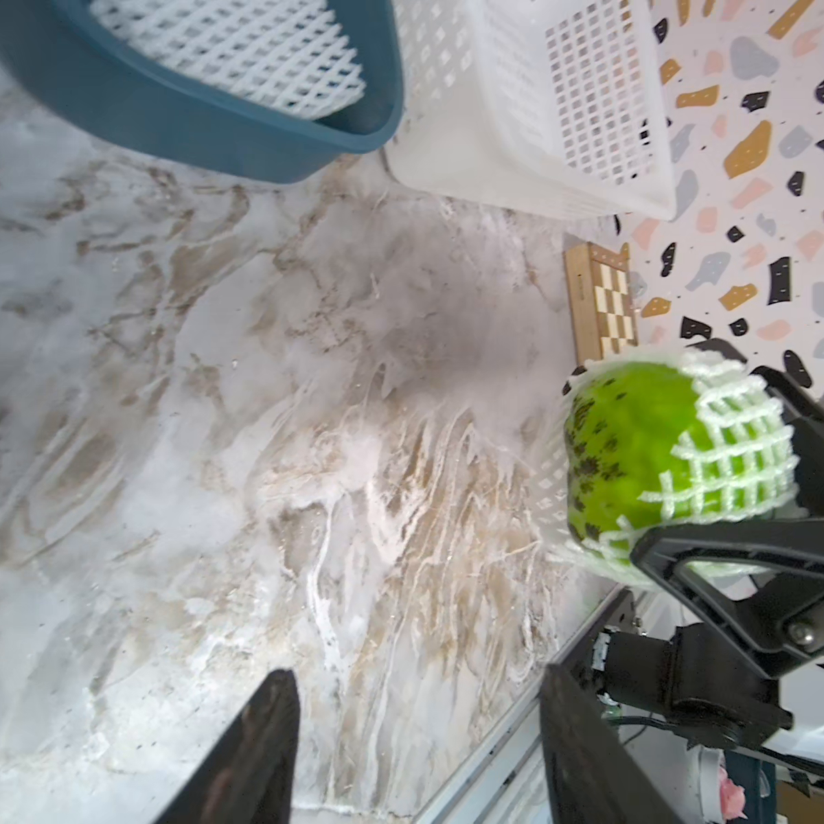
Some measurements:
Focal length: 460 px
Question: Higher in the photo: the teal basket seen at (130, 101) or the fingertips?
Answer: The teal basket seen at (130, 101) is higher in the photo.

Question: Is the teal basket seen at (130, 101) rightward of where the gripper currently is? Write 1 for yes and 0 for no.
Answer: 0

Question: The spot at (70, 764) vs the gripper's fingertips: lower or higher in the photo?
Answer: The spot at (70, 764) is lower in the photo.

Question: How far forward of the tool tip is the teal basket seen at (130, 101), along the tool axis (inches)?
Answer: 4.9 in ahead.

